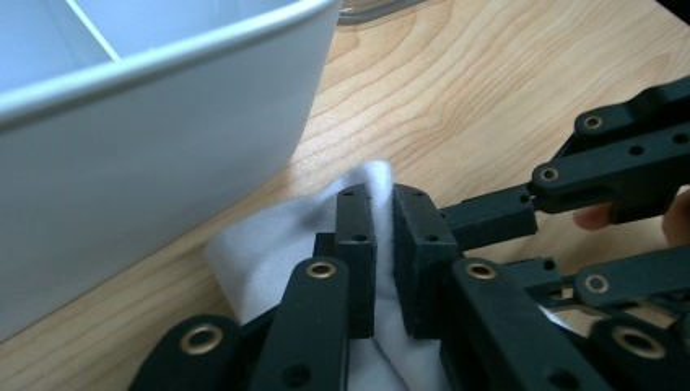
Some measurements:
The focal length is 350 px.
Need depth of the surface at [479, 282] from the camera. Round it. 7 cm.
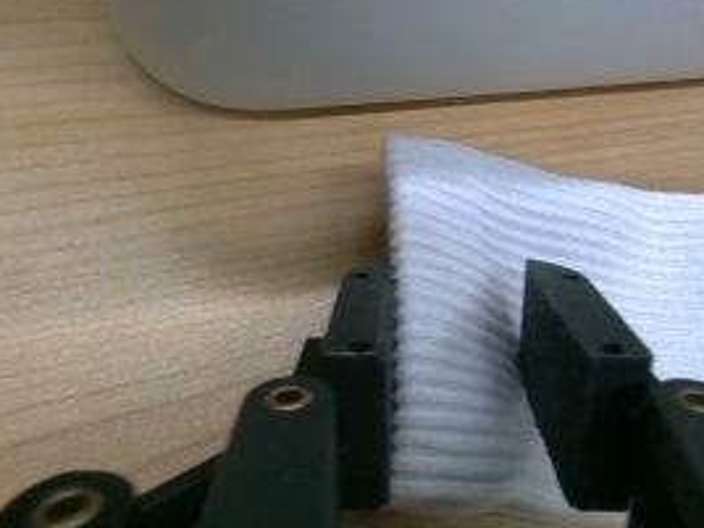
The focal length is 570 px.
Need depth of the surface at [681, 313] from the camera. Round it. 16 cm.
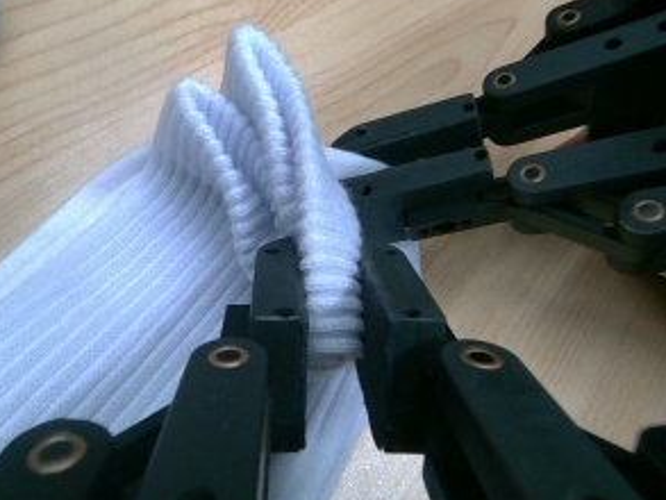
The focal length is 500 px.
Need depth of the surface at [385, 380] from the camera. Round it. 8 cm.
